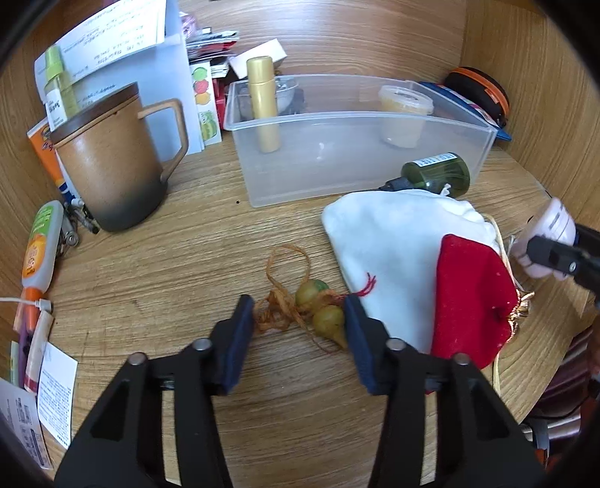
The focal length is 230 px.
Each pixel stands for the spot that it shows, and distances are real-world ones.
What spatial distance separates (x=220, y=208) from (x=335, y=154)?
10.1 cm

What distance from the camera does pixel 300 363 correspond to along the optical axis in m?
0.11

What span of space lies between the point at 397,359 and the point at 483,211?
8.28 inches

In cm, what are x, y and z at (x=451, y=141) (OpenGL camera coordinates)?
(13.8, 9.2, -16.2)

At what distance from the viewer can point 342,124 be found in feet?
0.45

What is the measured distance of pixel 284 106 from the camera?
269mm

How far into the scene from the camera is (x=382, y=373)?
67 mm

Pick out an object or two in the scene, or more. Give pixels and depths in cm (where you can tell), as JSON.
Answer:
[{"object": "green bottle", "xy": [437, 175], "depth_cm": 15.0}, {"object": "brown mug", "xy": [116, 158], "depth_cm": 12.3}, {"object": "gold tube", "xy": [264, 105], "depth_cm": 18.8}, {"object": "white pouch", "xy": [390, 248], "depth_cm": 12.1}, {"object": "table", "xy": [210, 240], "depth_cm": 16.0}, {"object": "clear plastic bin", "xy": [360, 150]}]

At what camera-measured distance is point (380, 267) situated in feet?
0.40

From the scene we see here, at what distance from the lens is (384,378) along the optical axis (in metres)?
0.07

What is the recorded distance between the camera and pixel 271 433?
8.3cm

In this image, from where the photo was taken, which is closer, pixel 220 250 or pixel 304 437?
pixel 304 437

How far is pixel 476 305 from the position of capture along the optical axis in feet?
0.30

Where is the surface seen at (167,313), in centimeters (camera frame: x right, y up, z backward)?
(-8.4, -4.4, -12.3)

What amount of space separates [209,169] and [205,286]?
0.463 feet

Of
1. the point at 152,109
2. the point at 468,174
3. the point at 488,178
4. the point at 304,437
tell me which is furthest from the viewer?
the point at 488,178

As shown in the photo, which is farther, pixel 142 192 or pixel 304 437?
pixel 142 192

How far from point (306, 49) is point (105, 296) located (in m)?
0.42
